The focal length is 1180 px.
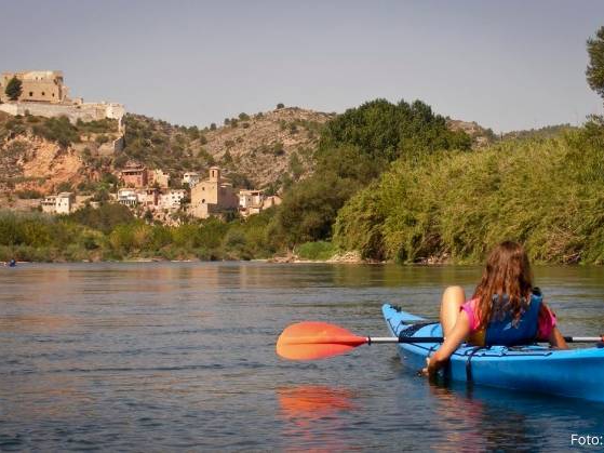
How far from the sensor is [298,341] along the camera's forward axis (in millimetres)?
11540

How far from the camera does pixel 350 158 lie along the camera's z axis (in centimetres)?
7565

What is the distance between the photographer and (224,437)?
8.76 m

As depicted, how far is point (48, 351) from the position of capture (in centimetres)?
1466

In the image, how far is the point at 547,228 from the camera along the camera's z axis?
1653 inches

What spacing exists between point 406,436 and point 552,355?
1590 millimetres

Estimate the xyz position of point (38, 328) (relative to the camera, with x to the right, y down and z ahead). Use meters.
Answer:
(-4.07, 1.57, 18.35)

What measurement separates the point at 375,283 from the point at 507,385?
2187 cm

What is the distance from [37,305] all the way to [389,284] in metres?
9.99

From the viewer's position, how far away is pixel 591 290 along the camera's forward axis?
82.7ft

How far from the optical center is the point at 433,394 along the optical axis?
10.5m

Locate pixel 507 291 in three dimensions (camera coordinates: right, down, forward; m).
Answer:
(1.70, 0.54, 9.81)

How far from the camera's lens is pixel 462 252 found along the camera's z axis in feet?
159

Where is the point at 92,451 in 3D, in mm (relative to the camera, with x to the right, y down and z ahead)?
(-1470, 1576, 8323)

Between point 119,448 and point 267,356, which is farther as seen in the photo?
point 267,356

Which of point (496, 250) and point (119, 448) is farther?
point (496, 250)

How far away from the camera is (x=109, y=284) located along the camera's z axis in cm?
3686

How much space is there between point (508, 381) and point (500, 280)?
958mm

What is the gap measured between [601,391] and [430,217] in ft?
138

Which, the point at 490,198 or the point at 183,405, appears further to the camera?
the point at 490,198

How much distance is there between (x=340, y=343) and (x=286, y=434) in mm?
2705

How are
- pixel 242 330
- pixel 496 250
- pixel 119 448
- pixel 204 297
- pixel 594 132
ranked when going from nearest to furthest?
pixel 119 448 < pixel 496 250 < pixel 242 330 < pixel 204 297 < pixel 594 132

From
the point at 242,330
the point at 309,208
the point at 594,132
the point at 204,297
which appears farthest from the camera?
the point at 309,208
